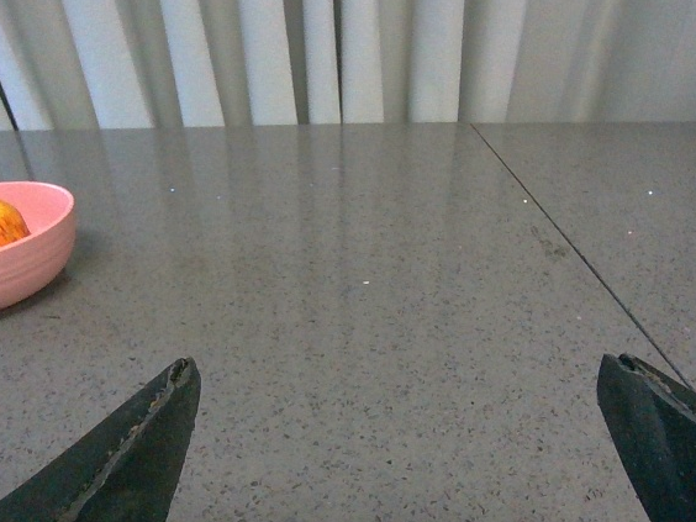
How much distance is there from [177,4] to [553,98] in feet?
1.823

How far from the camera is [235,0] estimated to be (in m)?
0.658

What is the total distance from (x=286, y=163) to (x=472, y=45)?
340 mm

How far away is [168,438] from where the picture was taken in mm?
85

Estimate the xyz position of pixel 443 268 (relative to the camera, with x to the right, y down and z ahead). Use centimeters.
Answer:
(7.2, 0.6, 37.4)

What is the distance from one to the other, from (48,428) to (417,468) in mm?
184

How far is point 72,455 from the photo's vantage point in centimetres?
7.0

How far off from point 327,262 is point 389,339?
0.333 feet

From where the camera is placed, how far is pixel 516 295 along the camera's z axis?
34.3 centimetres

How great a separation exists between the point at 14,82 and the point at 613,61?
872mm

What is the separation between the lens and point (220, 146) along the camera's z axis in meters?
0.638

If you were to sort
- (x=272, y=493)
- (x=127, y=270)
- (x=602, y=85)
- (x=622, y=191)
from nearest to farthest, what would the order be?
(x=272, y=493), (x=127, y=270), (x=622, y=191), (x=602, y=85)

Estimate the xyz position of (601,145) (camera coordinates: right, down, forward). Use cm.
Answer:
(32.6, -14.9, 62.9)

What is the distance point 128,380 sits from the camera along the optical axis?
274mm

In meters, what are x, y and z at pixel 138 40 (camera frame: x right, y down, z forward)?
(-0.296, -0.313, 0.686)

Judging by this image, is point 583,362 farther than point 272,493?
Yes

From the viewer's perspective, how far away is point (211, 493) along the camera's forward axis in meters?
0.215

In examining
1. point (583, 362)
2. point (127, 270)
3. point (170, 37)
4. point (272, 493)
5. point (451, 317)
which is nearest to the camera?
point (272, 493)

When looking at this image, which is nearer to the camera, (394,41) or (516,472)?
(516,472)

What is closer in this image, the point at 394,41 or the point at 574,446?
the point at 574,446

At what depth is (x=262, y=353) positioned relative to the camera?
0.292 m

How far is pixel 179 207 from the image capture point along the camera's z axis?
0.476m

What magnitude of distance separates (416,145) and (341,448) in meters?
0.475
